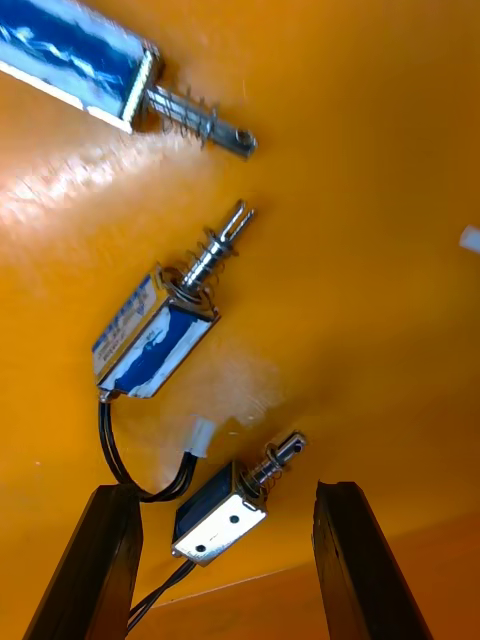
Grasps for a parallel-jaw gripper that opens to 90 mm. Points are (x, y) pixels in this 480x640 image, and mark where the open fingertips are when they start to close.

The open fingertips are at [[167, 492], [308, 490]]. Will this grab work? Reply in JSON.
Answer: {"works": false, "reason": "slips"}

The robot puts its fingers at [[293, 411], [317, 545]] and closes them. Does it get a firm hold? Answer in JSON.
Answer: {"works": false, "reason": "slips"}

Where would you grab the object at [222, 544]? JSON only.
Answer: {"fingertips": [[203, 442], [264, 536]]}

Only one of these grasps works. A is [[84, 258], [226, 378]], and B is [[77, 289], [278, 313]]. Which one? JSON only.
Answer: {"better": "A", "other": "slips"}

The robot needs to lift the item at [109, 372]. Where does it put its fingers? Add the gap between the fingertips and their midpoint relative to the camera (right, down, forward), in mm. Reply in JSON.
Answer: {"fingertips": [[92, 266], [225, 365]], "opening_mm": 41, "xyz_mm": [-17, 2, 98]}

